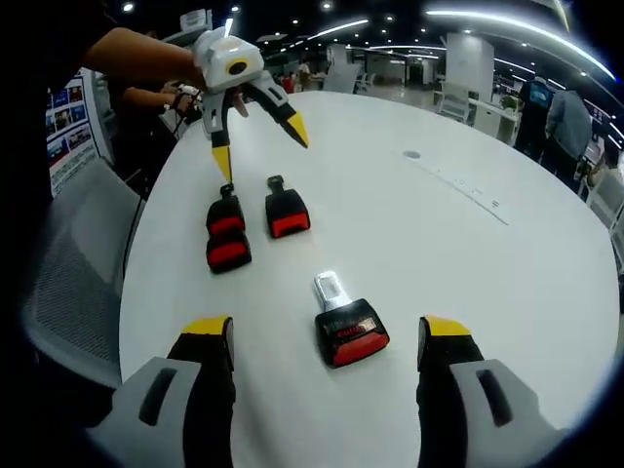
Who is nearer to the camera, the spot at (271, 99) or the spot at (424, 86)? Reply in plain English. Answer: Of the spot at (271, 99) and the spot at (424, 86), the camera is closer to the spot at (271, 99).
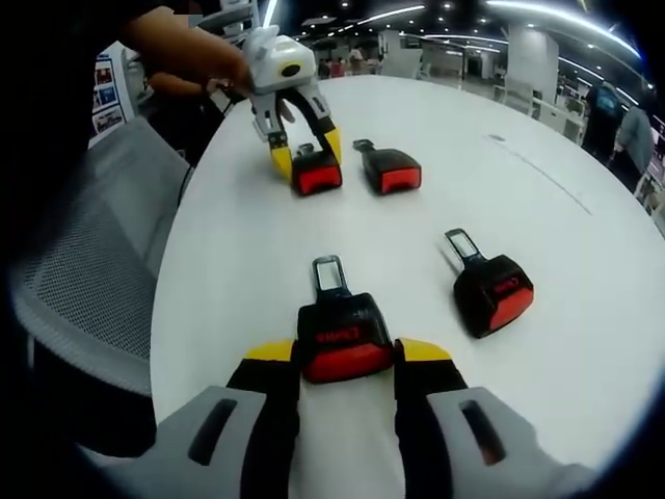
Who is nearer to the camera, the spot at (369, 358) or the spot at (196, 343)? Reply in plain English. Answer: Of the spot at (369, 358) and the spot at (196, 343), the camera is closer to the spot at (369, 358).
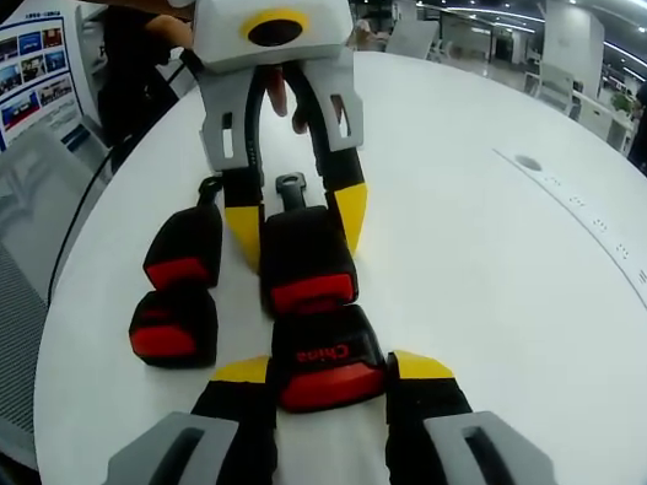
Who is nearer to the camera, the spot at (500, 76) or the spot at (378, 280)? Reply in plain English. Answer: Of the spot at (500, 76) and the spot at (378, 280), the camera is closer to the spot at (378, 280).
